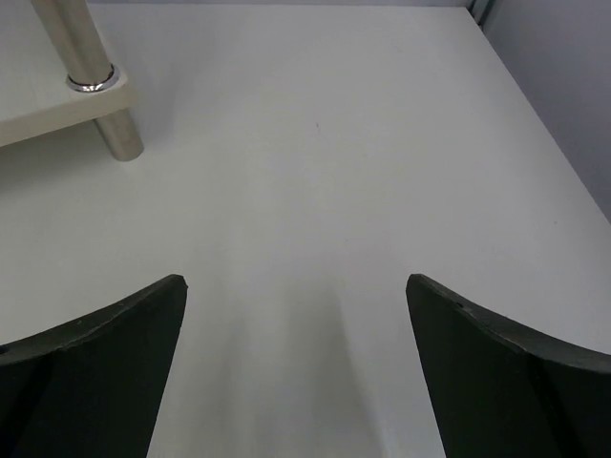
Q: Find the depth of the surface at (199, 388). Give it in centimetres.
A: 20
Q: I want the one farther from the camera, the surface at (359, 26) or the surface at (380, 303).
A: surface at (359, 26)
Q: what is distance of the surface at (309, 56) to the camera
Give it in centimetres.
A: 37
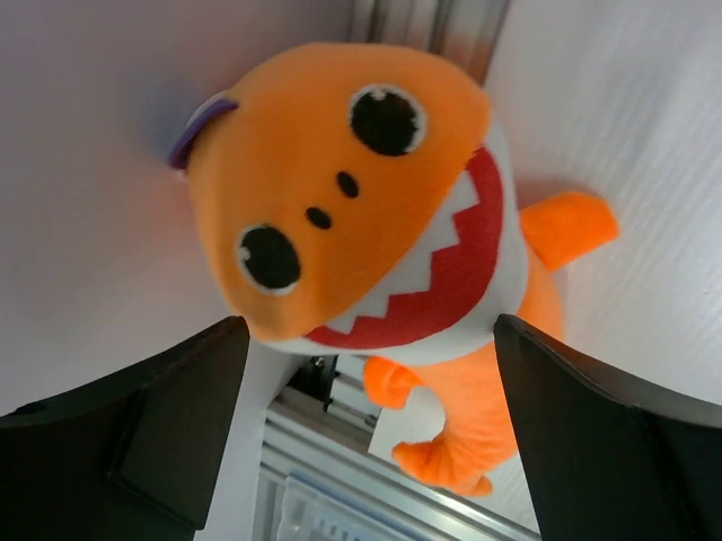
Q: Find the depth of the surface at (501, 293). Give it in centimetres.
A: 15
Q: I want the one farther from the camera, the surface at (379, 20) or the surface at (372, 246).
A: surface at (379, 20)
Q: what is distance of the surface at (434, 458) to the camera
Give it in centimetres.
A: 22
